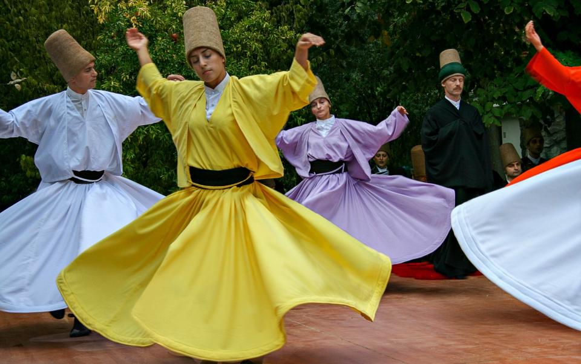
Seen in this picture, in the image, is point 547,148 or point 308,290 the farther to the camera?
point 547,148

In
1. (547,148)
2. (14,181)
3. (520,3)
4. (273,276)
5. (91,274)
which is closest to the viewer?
(273,276)

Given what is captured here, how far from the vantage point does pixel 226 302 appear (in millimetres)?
4363

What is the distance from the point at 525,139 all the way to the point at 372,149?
12.8ft

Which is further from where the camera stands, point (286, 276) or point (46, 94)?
point (46, 94)

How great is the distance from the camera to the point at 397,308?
6918 millimetres

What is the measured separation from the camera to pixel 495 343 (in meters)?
5.20

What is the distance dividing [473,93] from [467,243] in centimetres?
715

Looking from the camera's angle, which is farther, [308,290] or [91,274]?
[91,274]

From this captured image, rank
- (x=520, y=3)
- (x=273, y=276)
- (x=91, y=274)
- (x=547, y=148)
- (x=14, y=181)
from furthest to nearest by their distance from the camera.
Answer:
(x=547, y=148)
(x=14, y=181)
(x=520, y=3)
(x=91, y=274)
(x=273, y=276)

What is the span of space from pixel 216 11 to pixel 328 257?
7.07 meters

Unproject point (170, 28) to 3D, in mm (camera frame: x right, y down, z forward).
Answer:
(-1548, -1985, 10820)

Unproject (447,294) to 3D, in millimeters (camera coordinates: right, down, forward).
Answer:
(1432, 1029, 7656)

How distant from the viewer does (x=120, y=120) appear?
645 cm

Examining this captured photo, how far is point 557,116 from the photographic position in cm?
1427

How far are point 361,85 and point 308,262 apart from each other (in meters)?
11.0

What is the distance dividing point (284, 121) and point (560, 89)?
1936 mm

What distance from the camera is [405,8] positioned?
11.0m

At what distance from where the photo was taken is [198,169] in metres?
4.92

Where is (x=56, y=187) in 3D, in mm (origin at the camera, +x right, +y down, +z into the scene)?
(-1729, 38, 6207)

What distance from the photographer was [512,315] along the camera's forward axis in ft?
20.7

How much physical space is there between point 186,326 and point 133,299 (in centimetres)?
75

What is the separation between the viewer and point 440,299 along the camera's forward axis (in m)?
7.39
